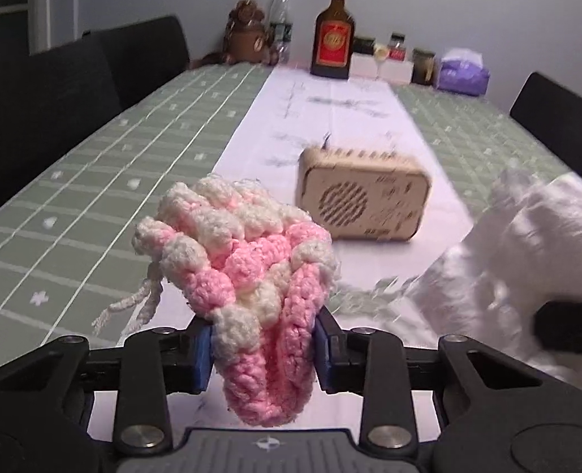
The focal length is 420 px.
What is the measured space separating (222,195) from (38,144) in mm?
414

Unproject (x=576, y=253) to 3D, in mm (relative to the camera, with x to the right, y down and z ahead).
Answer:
(102, 8, 126)

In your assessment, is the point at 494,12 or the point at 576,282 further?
the point at 494,12

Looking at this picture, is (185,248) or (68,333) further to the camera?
(68,333)

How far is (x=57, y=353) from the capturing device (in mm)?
85

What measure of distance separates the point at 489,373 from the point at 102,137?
560 mm

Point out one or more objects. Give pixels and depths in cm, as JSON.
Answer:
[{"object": "pink-and-cream crocheted pouch", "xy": [249, 271], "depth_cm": 13.7}, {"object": "bench", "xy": [1, 127], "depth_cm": 38.3}]

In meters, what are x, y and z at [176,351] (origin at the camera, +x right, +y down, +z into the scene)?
(-0.029, 0.030, 0.104)

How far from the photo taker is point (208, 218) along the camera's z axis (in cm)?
14.3

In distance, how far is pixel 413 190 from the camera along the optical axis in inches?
14.21

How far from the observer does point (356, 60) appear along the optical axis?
3.361ft

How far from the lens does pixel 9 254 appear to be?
0.301 meters

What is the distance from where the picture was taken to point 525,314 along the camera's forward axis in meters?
0.144

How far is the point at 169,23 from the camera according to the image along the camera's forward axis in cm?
90.0

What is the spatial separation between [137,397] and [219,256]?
2.87 inches

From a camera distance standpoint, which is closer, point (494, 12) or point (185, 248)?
point (185, 248)

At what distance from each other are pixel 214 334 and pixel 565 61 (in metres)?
1.388

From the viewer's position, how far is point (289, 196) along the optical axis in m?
0.443
